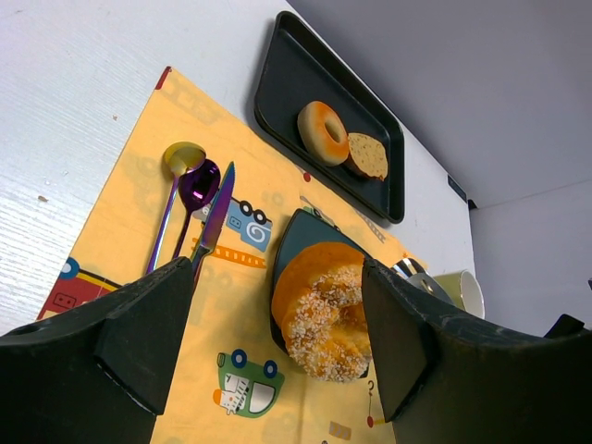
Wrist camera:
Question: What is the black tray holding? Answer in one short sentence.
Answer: A bagel and a smaller piece of bread are on the black tray.

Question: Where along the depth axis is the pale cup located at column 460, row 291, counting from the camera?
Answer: Estimated at 0.510 m.

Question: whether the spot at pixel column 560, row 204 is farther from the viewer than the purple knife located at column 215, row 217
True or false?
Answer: True.

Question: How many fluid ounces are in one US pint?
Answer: 16 US fluid ounces

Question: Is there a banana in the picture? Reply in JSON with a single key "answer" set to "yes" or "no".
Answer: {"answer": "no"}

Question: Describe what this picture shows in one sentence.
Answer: A gripper reaches over a table with a yellow vehicle-patterned mat, where there are bread items on a dark plate and a black tray, along with shiny cutlery and a pale cup.

